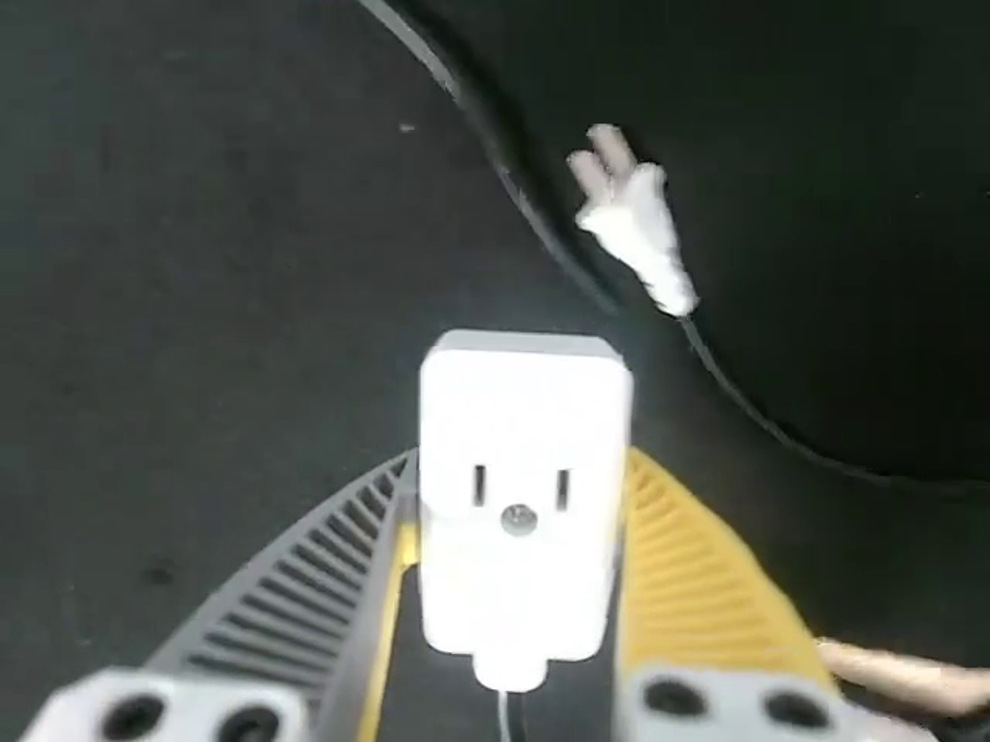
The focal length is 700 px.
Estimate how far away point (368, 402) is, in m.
0.216
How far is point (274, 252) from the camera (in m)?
0.200
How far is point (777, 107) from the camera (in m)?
0.180
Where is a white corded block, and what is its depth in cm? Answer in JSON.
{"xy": [523, 413], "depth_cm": 11.3}
